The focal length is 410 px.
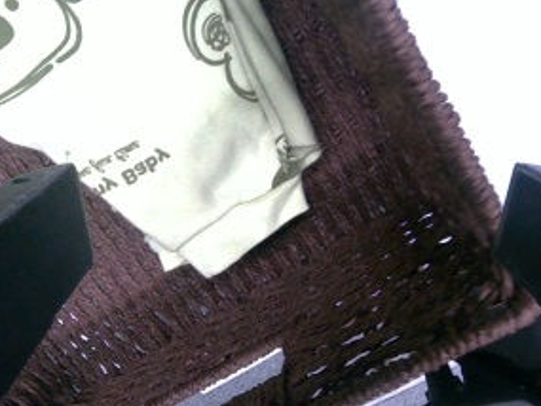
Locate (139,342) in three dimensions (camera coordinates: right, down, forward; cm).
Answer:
(-8.7, 9.3, 27.4)

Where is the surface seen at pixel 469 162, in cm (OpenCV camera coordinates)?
(6.1, -1.2, 12.4)

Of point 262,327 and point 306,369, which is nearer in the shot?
point 306,369

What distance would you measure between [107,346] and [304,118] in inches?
7.88

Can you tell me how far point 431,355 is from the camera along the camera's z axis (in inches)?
5.10

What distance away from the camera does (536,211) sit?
0.076 m

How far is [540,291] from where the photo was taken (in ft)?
0.256

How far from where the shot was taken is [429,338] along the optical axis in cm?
13.5

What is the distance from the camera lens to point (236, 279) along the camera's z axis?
255 millimetres

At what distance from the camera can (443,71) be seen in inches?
8.45

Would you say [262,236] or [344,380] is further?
[262,236]

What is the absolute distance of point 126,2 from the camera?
6.76 inches

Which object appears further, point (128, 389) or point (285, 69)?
point (128, 389)

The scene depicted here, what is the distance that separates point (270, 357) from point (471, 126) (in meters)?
0.162

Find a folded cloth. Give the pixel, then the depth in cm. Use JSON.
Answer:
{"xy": [156, 118], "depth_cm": 18.2}

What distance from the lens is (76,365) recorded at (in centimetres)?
27.7

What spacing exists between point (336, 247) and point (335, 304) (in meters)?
0.054

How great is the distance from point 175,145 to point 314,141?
6.4 cm
